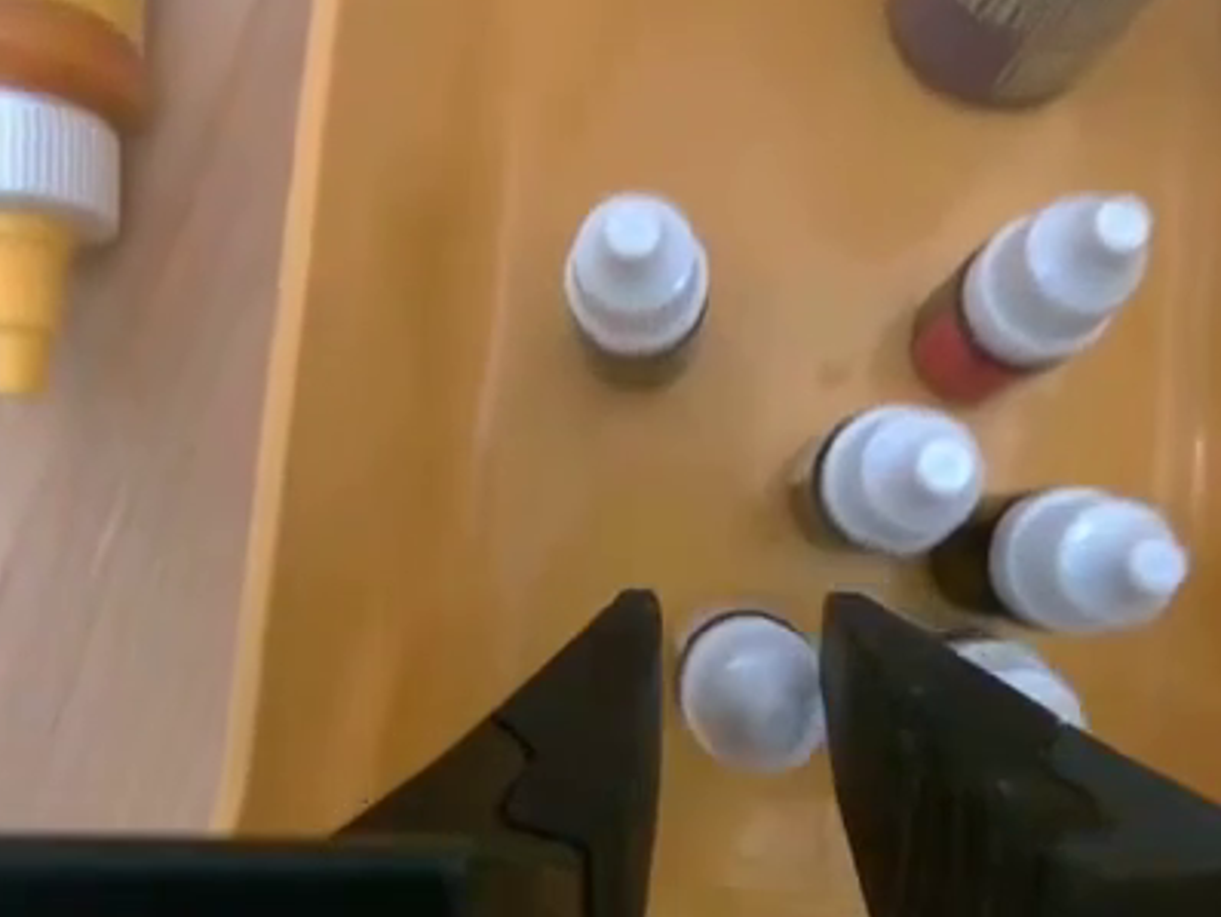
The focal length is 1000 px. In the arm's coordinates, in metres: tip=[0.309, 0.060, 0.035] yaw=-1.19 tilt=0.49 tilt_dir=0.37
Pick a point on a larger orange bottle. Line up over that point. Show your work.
Larger orange bottle: at (1, 23)
Going straight down, the gripper lands at: (728, 662)
Error right in the picture: about -0.095 m
Error up in the picture: about 0.082 m
Picture right, in the arm's axes = (cos(yaw), sin(yaw)) = (cos(-1.19), sin(-1.19)) = (0.372, -0.928)
Picture up, in the arm's axes = (-sin(yaw), cos(yaw)) = (0.928, 0.372)
Move = error right * picture right + error up * picture up = -0.095 * (0.372, -0.928) + 0.082 * (0.928, 0.372) = (0.041, 0.119) m
Goal = tip + move = (0.309, 0.060) + (0.041, 0.119) = (0.350, 0.179) m
Distance to move = sqrt(0.041^2 + 0.119^2) = 0.126 m
Lined up before the move (within 0.02 m)? 0.126 >= 0.02, so no
